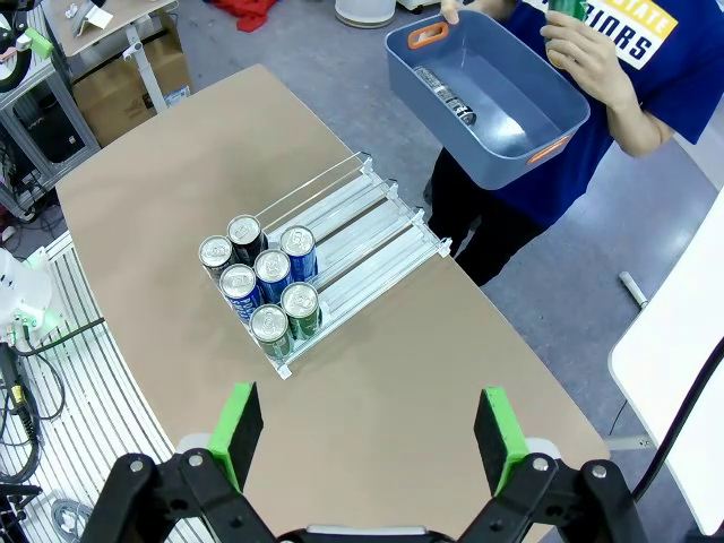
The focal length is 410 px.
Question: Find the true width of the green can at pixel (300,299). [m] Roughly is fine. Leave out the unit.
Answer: 0.04

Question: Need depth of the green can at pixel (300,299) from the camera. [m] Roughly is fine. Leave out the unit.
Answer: 0.55

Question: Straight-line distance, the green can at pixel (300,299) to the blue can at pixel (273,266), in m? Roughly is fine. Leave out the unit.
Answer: 0.06

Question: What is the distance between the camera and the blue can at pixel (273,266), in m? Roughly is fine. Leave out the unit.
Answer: 0.56

